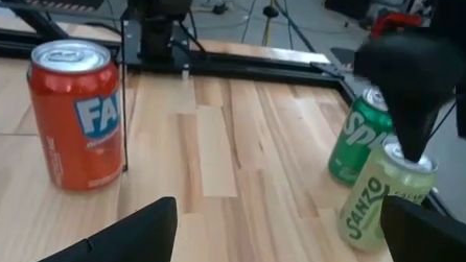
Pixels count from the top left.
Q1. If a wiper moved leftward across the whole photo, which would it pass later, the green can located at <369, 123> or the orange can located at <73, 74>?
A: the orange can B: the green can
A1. A

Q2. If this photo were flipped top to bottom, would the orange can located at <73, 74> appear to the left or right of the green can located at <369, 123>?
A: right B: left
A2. B

